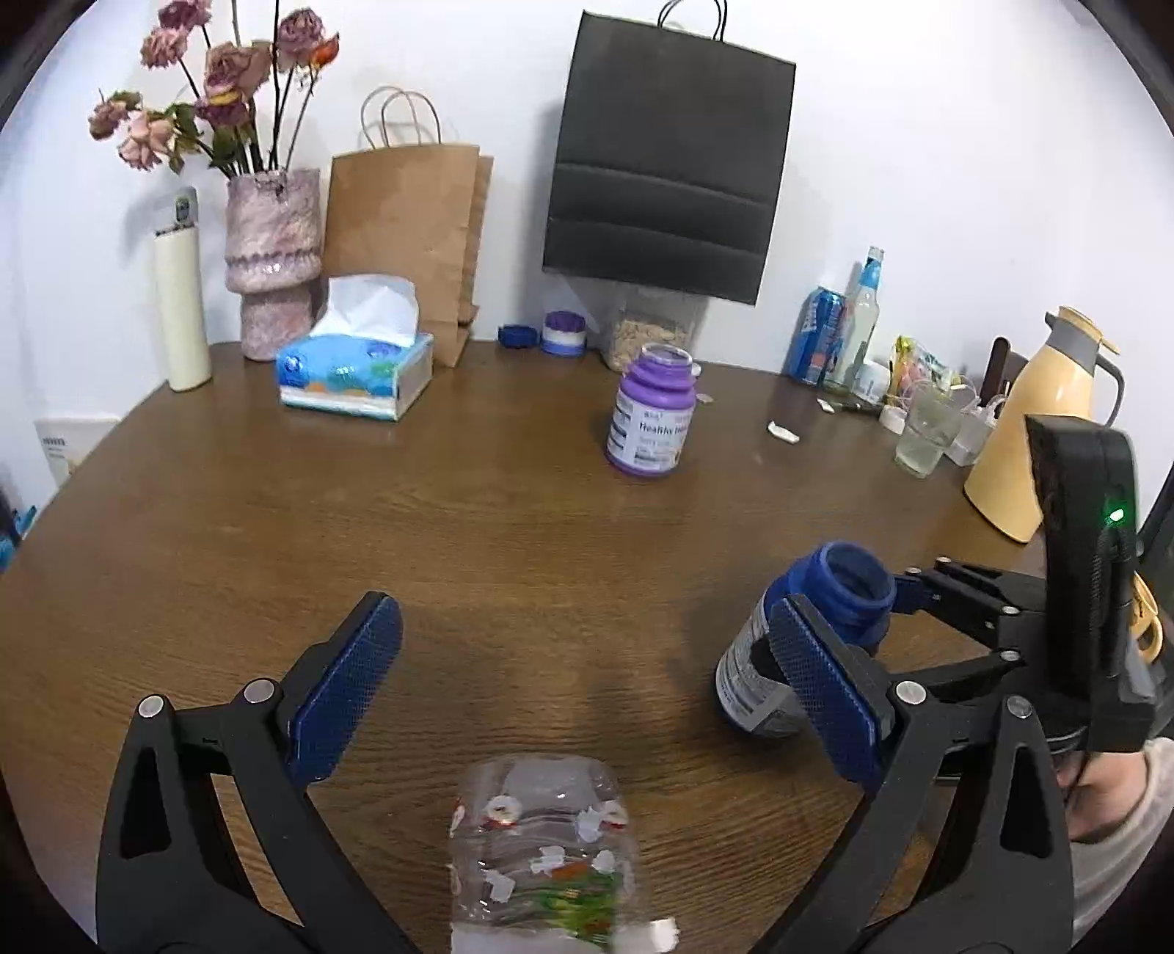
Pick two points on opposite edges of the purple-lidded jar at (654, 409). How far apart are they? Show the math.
True size ≈ 6.0 cm
Edge pixels: (616, 399), (690, 420)
Size in pixels = √((690 − 616)² + (420 − 399)²) = 77 px
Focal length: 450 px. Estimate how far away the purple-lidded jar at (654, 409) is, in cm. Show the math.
Depth = focal length × true size / size in pixels = 450 × 6.0 / 77 = 35.1 cm
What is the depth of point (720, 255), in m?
0.45
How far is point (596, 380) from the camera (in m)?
0.53
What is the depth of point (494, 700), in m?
0.19
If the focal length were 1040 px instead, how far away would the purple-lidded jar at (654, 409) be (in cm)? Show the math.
Depth = focal length × true size / size in pixels = 1040 × 6.0 / 77 = 81.0 cm
